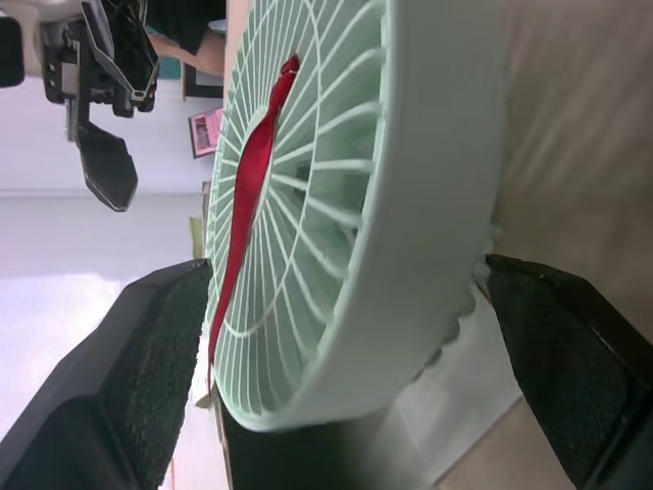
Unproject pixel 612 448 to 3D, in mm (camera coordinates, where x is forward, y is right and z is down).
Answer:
(60, 43, 31)

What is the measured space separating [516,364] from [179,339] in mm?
70

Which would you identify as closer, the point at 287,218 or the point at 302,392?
the point at 302,392

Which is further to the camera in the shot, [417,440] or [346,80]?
[417,440]

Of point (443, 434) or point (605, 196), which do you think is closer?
point (605, 196)

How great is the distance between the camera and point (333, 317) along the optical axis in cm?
6.5

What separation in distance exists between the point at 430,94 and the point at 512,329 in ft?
0.180

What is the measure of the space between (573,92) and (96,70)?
251 millimetres

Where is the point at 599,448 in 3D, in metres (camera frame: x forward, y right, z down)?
(0.062, 0.043, 0.032)

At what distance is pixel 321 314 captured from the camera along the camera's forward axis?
67 mm

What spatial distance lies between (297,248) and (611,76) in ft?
0.282

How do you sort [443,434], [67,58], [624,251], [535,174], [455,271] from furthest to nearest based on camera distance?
[67,58] > [443,434] > [535,174] > [624,251] > [455,271]

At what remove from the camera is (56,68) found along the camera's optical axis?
0.230 meters

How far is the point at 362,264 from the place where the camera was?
0.060 metres

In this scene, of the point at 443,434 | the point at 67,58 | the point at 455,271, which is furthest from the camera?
the point at 67,58

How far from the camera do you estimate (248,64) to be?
156 mm

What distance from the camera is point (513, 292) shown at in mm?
86

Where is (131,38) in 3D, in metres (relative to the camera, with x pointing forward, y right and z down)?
(0.186, -0.091, -0.096)

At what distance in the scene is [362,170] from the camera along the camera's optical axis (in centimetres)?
6.9

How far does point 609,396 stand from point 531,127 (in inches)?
3.26

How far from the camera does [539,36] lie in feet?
0.372

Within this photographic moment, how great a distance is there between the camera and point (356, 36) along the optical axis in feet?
0.241

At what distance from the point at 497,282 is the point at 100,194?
0.221m
